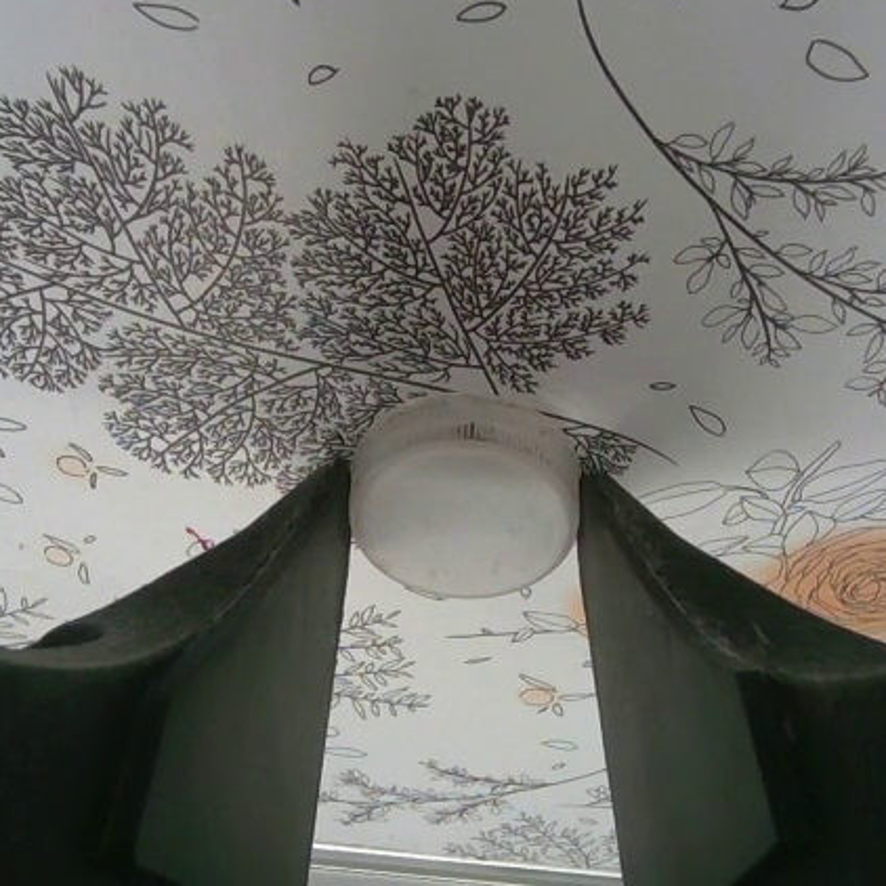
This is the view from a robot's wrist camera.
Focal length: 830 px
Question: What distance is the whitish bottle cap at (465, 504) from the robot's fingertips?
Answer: 13 millimeters

